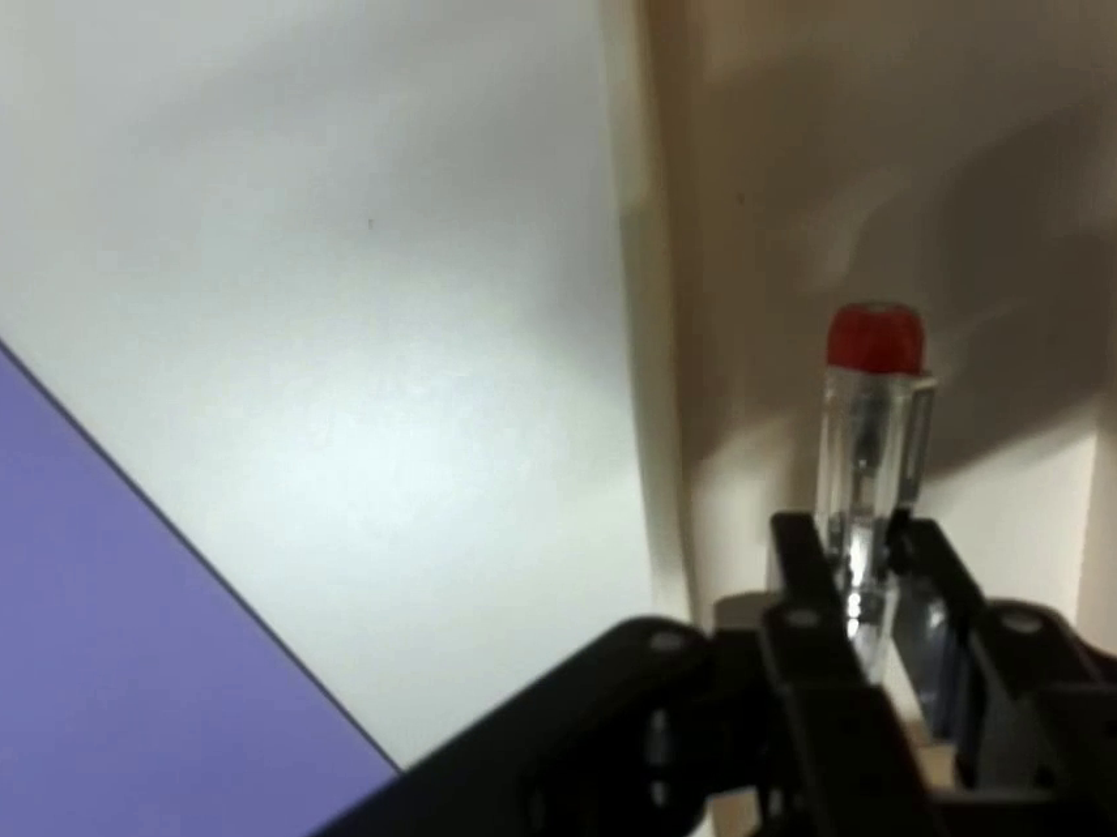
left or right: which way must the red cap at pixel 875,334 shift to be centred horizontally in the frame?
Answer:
Left
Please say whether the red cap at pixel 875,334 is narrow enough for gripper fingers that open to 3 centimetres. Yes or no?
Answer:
Yes
